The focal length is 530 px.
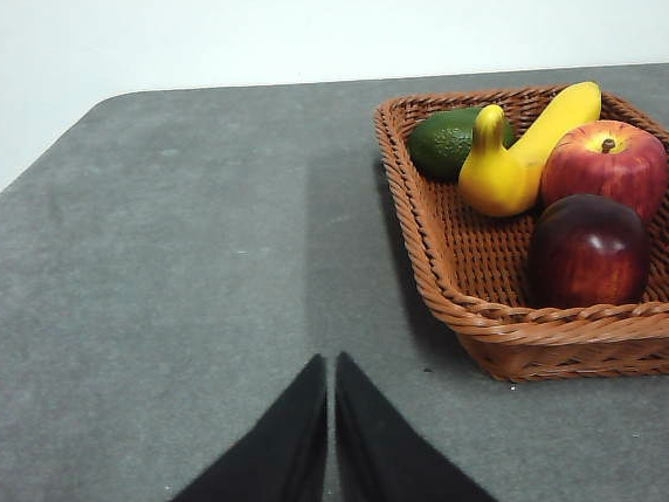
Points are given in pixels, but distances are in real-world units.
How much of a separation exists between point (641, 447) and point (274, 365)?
174 millimetres

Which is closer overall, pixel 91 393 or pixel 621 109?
pixel 91 393

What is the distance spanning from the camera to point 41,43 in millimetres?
656

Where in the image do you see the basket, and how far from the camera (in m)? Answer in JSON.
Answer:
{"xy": [440, 252], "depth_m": 0.260}

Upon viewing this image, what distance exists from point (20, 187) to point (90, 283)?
18.6cm

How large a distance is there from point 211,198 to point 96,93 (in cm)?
36.5

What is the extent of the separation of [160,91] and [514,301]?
0.566m

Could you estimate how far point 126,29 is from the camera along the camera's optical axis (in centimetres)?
65.3

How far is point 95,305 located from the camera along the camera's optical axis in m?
0.330

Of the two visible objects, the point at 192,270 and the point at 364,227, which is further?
the point at 364,227

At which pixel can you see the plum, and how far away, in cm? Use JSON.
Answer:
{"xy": [590, 252], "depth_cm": 25.6}

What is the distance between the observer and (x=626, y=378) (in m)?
0.267

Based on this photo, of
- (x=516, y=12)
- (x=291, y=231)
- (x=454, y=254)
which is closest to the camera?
(x=454, y=254)

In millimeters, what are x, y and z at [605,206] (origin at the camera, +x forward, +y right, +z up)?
(267, 135, 22)

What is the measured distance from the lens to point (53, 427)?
0.256 meters

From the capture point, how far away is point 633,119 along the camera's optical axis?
388 mm

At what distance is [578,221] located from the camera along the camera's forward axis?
0.263 meters

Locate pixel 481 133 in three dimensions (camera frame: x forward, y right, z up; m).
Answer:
(0.299, 0.083, 0.066)

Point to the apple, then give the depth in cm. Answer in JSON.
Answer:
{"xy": [607, 160], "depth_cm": 30.7}

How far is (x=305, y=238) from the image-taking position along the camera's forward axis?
0.384 metres
